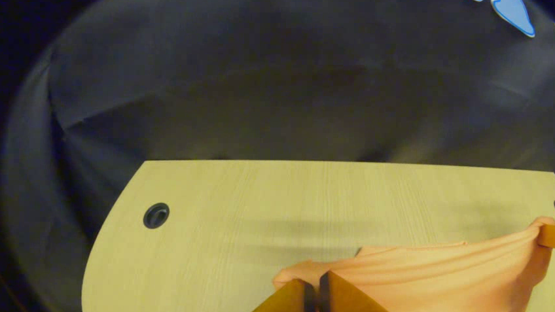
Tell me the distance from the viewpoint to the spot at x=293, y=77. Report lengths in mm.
271 millimetres
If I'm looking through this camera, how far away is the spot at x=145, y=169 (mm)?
439 millimetres
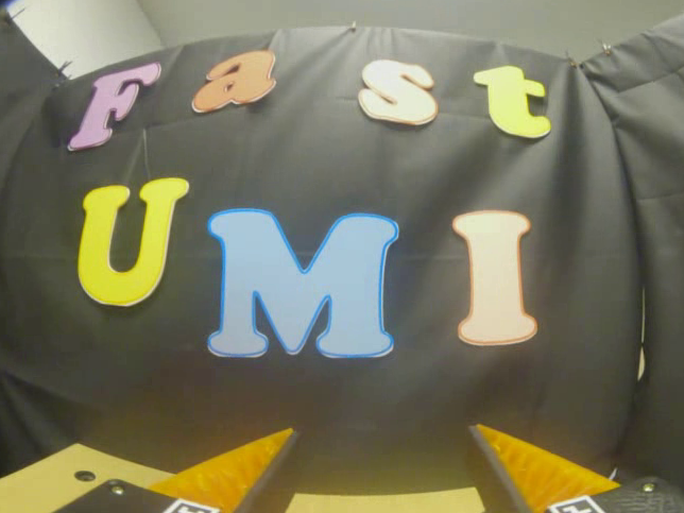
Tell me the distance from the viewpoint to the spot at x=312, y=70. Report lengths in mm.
818 millimetres
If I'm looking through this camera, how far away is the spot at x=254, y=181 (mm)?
706 millimetres
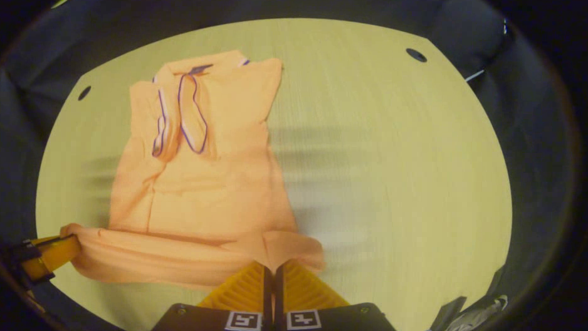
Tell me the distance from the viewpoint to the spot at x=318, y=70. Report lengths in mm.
295 millimetres
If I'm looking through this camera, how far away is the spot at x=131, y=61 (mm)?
319 millimetres
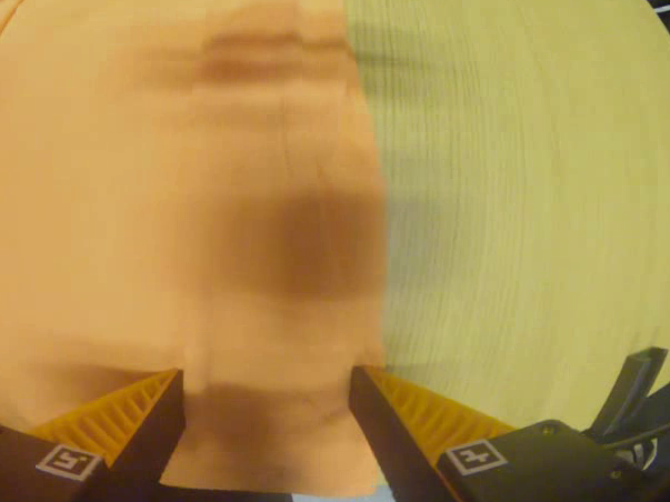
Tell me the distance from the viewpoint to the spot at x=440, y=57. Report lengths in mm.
134 millimetres
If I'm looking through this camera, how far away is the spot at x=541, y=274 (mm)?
147 millimetres
